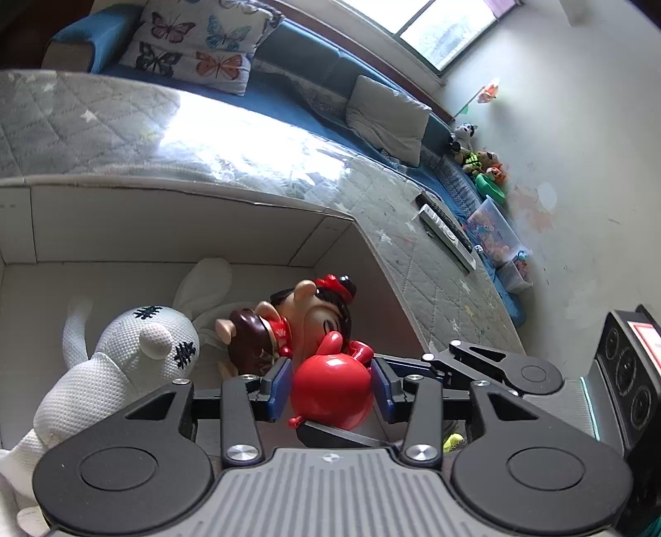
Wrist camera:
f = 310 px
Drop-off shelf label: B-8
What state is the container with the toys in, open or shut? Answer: Open at the top
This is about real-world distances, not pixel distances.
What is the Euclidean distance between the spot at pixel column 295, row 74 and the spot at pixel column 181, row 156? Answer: About 61.4 inches.
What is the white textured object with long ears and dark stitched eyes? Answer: It is a stuffed toy that looks like a bunny.
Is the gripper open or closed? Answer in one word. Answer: Open
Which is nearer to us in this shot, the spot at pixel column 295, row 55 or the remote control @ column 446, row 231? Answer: The remote control @ column 446, row 231.
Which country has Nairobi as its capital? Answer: Kenya
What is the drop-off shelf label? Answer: The drop-off shelf label is B-8.
